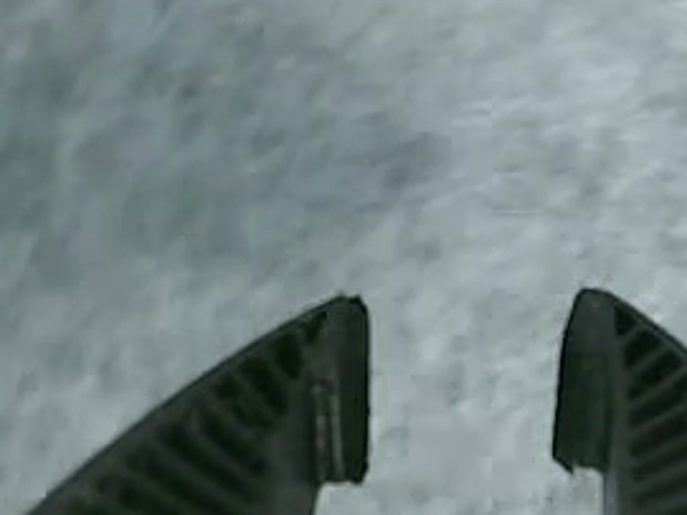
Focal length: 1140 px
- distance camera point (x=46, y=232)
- Somewhere near 172 millimeters.
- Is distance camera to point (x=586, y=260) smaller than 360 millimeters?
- Yep.
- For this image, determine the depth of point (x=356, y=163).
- I'd say 158 millimeters.
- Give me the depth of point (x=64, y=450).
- Approximately 180 millimeters.
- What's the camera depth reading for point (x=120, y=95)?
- Depth: 164 millimeters.
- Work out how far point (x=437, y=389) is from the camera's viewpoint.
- It's about 165 millimeters away.
